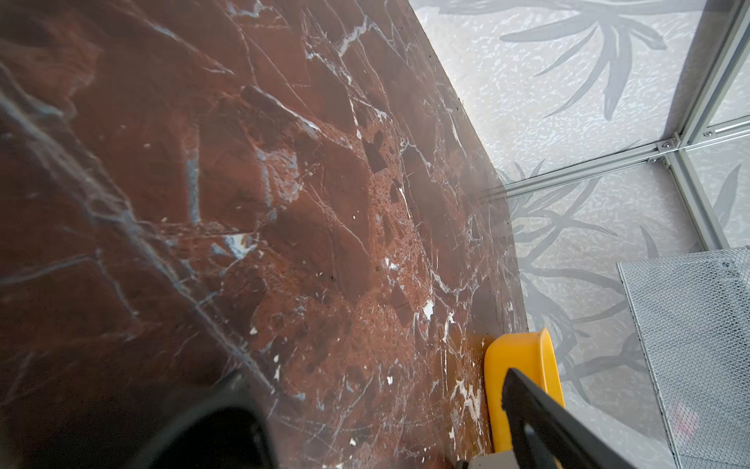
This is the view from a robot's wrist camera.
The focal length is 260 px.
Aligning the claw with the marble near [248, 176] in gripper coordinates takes 5.4 centimeters left and 5.6 centimeters up.
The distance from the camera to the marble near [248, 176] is 11.6 centimeters.
